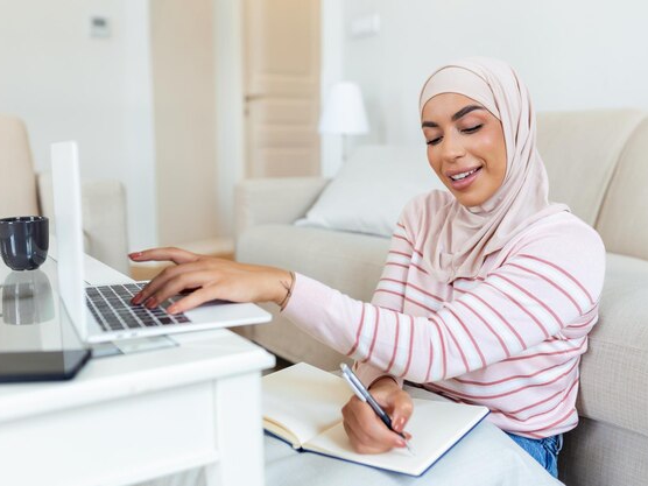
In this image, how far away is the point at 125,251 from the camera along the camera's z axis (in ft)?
7.26

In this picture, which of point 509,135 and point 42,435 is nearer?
point 42,435

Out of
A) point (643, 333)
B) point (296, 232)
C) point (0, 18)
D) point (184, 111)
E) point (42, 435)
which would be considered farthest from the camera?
point (184, 111)

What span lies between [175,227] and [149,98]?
93 cm

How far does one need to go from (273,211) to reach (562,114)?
101 centimetres

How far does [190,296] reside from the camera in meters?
0.66

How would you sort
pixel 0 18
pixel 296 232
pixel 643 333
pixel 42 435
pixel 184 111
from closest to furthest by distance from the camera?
pixel 42 435
pixel 643 333
pixel 296 232
pixel 0 18
pixel 184 111

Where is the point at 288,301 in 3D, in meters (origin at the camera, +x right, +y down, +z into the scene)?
(-0.04, 0.07, 0.78)

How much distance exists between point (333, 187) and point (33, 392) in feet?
6.45

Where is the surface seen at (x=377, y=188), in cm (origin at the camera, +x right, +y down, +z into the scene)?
(18, -18, 224)

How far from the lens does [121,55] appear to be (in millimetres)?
3687

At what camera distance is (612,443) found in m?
1.02

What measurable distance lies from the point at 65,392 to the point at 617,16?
2176mm

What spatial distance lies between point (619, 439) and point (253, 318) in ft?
2.21

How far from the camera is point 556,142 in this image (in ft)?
6.26

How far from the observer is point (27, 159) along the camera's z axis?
7.71 feet

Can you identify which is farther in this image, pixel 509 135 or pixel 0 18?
pixel 0 18

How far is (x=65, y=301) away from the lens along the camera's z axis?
72 cm

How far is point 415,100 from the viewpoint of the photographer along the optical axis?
9.71 feet

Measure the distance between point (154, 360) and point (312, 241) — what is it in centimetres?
147

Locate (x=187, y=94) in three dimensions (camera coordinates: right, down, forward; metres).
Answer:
(-0.87, -0.95, 4.35)

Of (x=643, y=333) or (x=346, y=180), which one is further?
(x=346, y=180)

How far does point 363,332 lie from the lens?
801 mm
